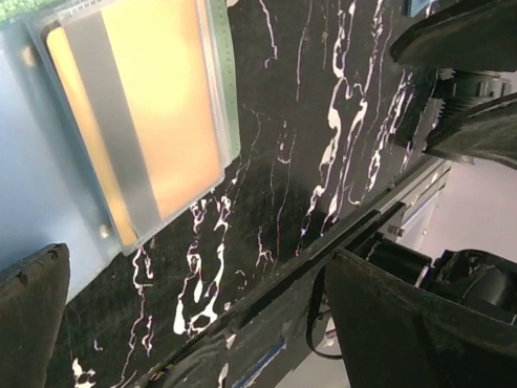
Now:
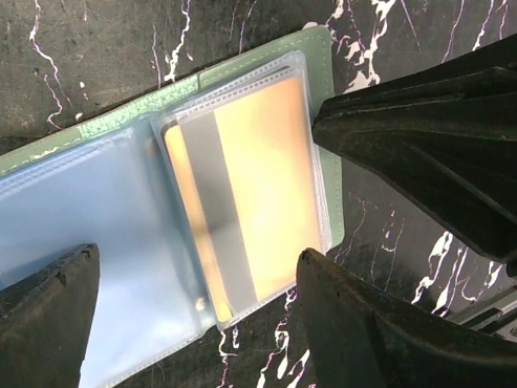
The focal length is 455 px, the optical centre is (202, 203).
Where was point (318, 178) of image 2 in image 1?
[215, 89]
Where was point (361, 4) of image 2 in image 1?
out of view
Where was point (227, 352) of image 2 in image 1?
[141, 284]
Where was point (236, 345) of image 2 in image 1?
[150, 275]
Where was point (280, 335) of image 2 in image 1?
[192, 258]
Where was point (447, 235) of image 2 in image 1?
[333, 143]
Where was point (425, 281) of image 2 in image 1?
[317, 190]
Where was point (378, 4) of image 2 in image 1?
out of view
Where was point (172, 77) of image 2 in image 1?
out of view
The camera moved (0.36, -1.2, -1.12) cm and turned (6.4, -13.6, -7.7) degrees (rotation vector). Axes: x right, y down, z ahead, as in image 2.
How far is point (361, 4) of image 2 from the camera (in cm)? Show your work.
Same point in image 1: out of view, so can't triangulate
Estimated depth ≈ 18.1 cm
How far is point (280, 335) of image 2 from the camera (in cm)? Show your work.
Same point in image 1: (192, 258)
Lens distortion: small
Corrected for the turn = (192, 258) rotated by (-6.4, 13.6, 7.7) degrees = (291, 318)
Disparity in y = 318 − 335 = -17 px
Pixels from centre = 318 − 203 = 115 px
Depth = (focal length × move down − pixels from centre × move ahead) ÷ disparity = (455 × (-1.2) − 115 × (-1.12)) ÷ (-17) = (-546 − (-128.8)) ÷ (-17) = -417.2 ÷ (-17) = 24.5 cm
